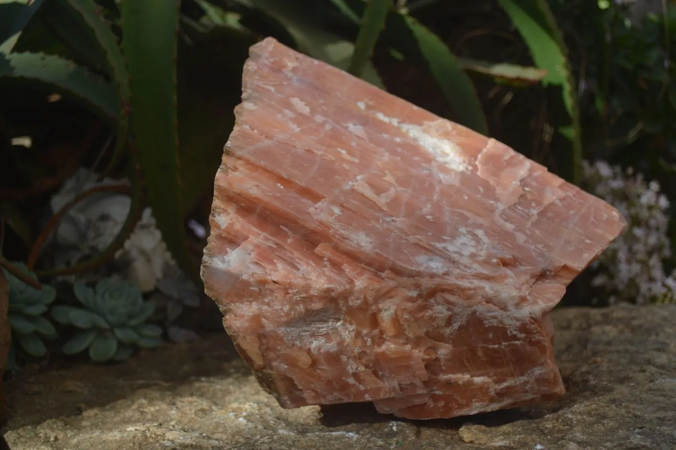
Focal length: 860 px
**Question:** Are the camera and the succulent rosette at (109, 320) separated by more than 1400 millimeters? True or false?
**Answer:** false

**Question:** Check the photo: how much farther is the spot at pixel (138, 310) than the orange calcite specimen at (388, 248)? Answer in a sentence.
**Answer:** From the viewpoint, the spot at pixel (138, 310) is farther than the orange calcite specimen at (388, 248) by approximately 134 millimeters.

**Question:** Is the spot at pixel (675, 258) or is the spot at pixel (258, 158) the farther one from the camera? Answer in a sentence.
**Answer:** Checking the spot at pixel (675, 258) against the spot at pixel (258, 158), the farther from the camera turns out to be the spot at pixel (675, 258).

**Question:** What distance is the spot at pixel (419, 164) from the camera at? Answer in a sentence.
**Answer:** The range from the camera to the spot at pixel (419, 164) is 515 millimeters.

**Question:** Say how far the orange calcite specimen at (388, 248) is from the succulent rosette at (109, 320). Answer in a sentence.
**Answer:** The orange calcite specimen at (388, 248) and the succulent rosette at (109, 320) are 222 millimeters apart.

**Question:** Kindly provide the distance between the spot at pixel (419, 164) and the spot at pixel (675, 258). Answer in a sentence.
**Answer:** The 3D distance between the spot at pixel (419, 164) and the spot at pixel (675, 258) comes to 366 millimeters.

